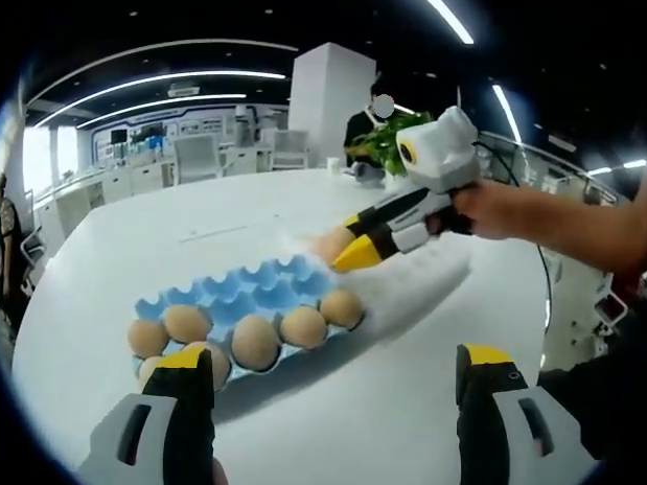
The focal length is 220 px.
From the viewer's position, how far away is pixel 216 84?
14.235 ft

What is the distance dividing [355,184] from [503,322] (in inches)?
30.89

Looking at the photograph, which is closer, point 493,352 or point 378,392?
point 493,352

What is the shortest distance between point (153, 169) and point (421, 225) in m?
2.667

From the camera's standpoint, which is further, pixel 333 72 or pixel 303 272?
pixel 333 72

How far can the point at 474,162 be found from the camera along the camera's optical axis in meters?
0.168

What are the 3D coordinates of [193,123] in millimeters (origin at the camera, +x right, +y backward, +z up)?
(-3613, -4730, 3296)

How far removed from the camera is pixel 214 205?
586mm

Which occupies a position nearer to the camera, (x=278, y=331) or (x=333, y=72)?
(x=278, y=331)

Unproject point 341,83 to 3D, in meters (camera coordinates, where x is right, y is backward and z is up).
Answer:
(0.253, -2.761, 2.454)

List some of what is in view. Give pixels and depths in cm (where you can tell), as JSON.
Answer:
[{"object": "blue egg tray", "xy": [250, 289], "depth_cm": 22.9}, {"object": "white table", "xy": [198, 215], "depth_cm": 50.7}, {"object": "brown egg", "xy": [328, 243], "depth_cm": 24.4}, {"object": "potted plant", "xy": [392, 139]}]

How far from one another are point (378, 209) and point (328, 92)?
10.918 feet

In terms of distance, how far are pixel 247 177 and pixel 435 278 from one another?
89.7 cm

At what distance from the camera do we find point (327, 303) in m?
0.206

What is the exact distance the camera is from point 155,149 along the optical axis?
179.9cm

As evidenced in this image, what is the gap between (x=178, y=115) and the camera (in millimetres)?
4425

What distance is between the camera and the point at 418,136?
0.569ft

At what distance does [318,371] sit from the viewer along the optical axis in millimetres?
186
